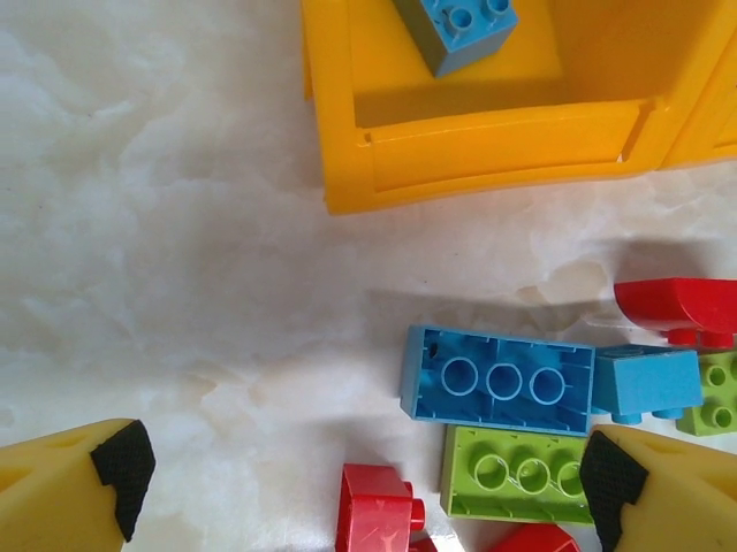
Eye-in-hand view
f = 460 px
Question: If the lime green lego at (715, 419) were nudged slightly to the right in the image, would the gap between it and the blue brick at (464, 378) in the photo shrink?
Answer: no

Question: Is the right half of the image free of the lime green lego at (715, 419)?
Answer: no

